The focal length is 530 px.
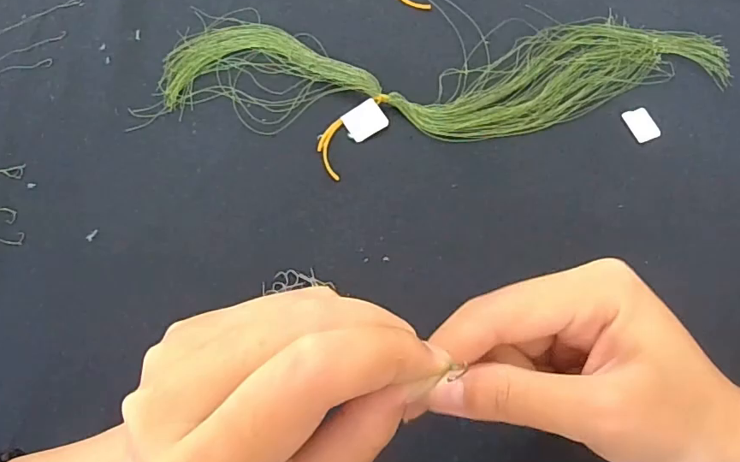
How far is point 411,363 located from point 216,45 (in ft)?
0.838

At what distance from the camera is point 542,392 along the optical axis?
139mm

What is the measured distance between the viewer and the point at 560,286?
5.94 inches

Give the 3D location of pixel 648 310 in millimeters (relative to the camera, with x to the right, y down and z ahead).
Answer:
(85, 25, 145)

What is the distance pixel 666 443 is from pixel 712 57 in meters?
0.282

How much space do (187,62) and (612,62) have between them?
260 mm

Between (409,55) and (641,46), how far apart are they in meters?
0.153

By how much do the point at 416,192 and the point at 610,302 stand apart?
12.9 cm

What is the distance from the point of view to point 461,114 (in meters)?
0.273

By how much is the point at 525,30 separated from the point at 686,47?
11.5cm

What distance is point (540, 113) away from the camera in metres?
0.272

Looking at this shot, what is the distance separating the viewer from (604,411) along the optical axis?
0.427 feet

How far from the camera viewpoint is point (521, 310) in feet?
0.491

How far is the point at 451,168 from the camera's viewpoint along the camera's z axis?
26.3 cm

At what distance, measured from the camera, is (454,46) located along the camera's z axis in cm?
29.4

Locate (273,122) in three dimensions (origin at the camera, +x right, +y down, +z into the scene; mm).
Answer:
(-53, -58, 277)

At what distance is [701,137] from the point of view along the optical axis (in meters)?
0.266

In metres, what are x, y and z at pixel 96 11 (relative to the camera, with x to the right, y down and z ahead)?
(-0.206, -0.158, 0.326)
